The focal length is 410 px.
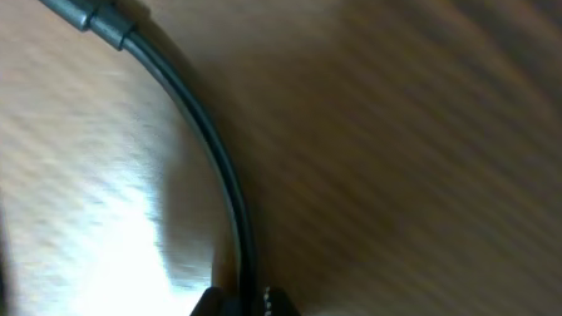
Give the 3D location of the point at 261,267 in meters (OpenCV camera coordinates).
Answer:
(-0.005, 0.025, 0.093)

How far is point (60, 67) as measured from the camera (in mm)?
83

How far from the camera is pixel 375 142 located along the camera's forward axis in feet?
0.28

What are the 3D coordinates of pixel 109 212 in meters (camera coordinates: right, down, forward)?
(-0.040, 0.013, 0.091)

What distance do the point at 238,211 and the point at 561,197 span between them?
2.64 inches

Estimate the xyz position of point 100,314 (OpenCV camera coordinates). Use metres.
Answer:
(-0.045, 0.039, 0.098)

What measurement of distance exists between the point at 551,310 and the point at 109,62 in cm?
11.1

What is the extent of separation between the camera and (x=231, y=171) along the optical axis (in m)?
0.09

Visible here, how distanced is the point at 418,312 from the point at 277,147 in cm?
5.1

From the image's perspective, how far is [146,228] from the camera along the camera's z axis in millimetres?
92

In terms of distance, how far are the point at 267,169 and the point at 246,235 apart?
0.051 ft

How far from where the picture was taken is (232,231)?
0.09m

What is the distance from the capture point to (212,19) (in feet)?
0.26

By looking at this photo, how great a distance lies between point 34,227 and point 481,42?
0.10 metres

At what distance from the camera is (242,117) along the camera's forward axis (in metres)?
0.09

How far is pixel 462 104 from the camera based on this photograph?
84 millimetres

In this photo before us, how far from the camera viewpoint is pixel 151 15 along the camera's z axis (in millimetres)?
80
